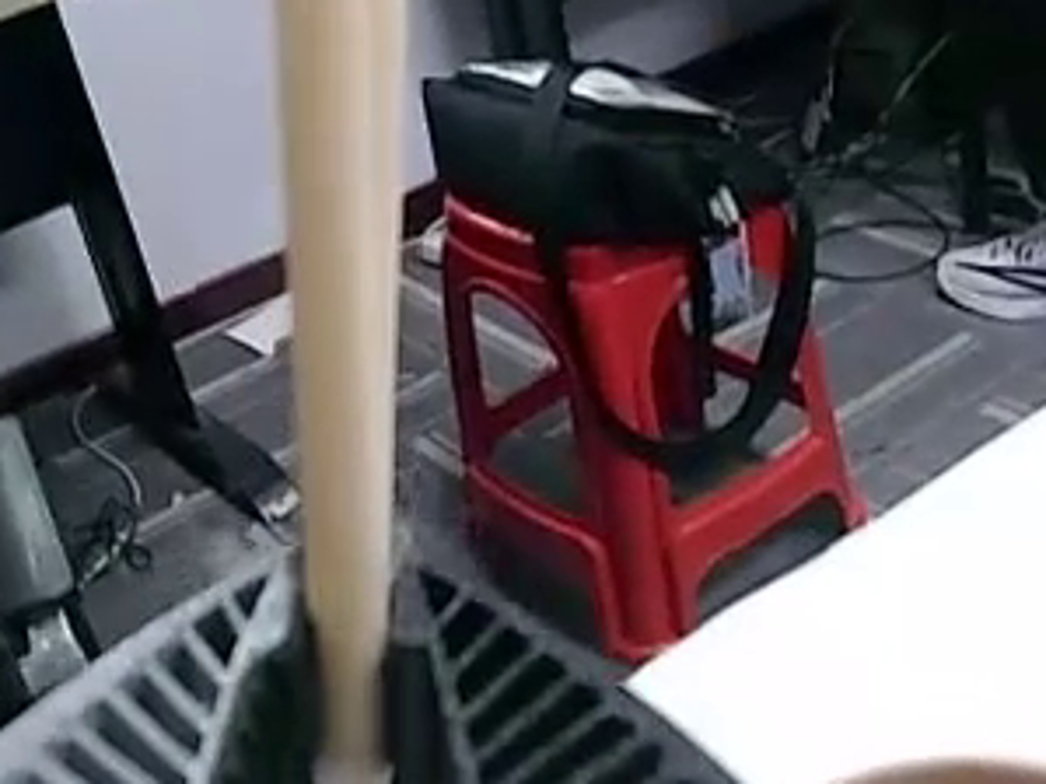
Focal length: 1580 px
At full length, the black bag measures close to 1.3 ft.
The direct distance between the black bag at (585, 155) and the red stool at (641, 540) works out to 1.2 ft.
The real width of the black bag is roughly 0.8 ft.
